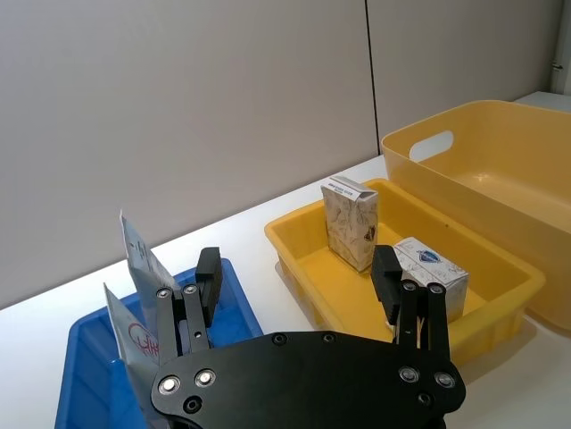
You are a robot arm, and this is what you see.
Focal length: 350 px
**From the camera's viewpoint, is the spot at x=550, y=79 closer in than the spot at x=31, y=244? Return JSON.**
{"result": false}

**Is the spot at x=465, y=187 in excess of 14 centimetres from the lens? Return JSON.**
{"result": true}

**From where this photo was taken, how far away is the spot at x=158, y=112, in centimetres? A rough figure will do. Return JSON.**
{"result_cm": 45}

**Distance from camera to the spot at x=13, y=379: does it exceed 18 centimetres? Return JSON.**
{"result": true}

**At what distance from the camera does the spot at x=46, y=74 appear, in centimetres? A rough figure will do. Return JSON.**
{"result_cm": 38}

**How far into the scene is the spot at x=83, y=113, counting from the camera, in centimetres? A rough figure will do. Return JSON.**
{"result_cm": 41}

